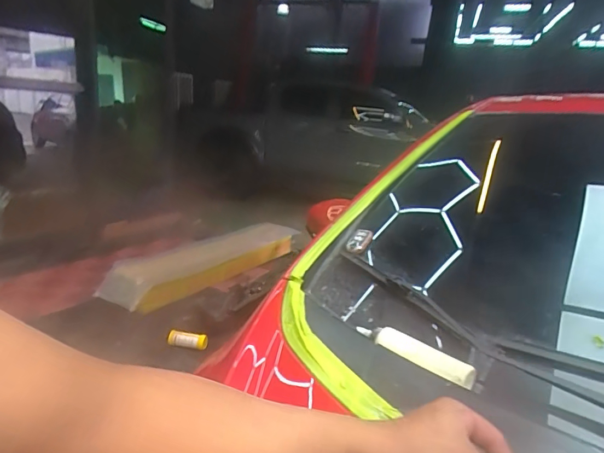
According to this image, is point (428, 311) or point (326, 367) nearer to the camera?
point (326, 367)

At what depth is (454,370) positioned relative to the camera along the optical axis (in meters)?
0.62

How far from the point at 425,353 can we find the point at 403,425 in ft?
1.01

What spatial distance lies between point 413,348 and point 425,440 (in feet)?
1.06

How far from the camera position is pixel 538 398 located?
62.7 cm

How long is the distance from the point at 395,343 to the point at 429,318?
0.11m

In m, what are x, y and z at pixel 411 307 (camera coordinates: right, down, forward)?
(0.201, 0.148, 0.779)

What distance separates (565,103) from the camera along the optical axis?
5.839 ft

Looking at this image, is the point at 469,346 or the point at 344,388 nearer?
the point at 344,388

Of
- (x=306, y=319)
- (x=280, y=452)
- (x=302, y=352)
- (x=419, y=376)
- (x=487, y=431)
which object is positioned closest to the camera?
(x=280, y=452)

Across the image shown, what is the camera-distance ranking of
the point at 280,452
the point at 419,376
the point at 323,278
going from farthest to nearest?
the point at 323,278 > the point at 419,376 > the point at 280,452

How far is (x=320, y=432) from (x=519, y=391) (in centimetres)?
43.3

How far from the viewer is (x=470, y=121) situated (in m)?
1.48

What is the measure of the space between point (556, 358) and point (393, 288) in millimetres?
282

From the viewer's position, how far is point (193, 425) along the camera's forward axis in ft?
1.03

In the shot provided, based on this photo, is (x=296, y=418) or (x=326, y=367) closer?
(x=296, y=418)

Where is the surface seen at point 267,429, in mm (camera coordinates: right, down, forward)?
(-27, 162, 341)

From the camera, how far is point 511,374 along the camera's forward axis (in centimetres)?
65.2

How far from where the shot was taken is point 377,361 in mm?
649

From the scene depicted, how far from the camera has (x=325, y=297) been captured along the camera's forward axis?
864mm

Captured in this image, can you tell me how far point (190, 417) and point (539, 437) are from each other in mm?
433

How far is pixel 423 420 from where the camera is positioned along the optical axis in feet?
1.20

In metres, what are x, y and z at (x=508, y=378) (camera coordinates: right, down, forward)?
(0.317, 0.234, 0.652)
